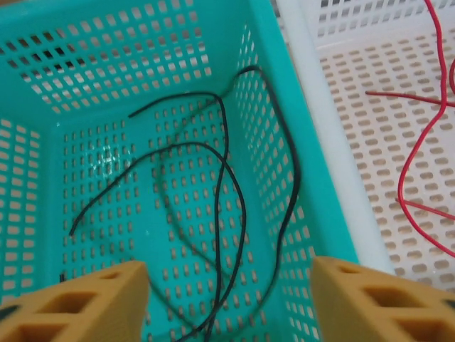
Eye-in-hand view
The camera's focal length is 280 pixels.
Operator: Would it be wrong to say the part of the white basket at [375, 45] is in the right half of the picture?
A. yes
B. no
Robot: B
Operator: Would cropping away the left half of the photo leave the part of the white basket at [375, 45] in it?
A. no
B. yes
Robot: B
Operator: If only the left half of the picture were kept, would the part of the teal basket at [84, 62] be cropped out?
A. yes
B. no
Robot: B
